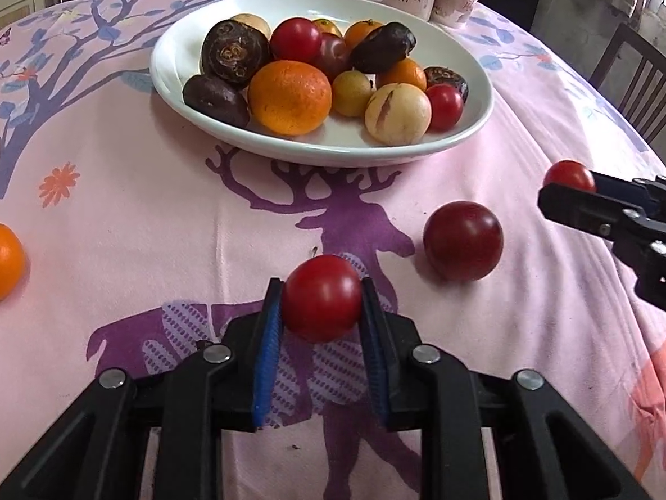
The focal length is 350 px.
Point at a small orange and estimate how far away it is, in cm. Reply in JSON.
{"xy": [289, 96], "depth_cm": 17.4}
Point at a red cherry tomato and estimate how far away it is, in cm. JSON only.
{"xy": [323, 291], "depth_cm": 10.6}
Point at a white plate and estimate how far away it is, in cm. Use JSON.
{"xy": [348, 149], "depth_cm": 15.8}
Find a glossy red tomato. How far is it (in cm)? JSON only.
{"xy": [295, 40], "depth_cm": 18.7}
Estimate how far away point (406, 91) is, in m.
0.189
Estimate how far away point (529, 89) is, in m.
0.305
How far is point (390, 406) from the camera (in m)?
0.066
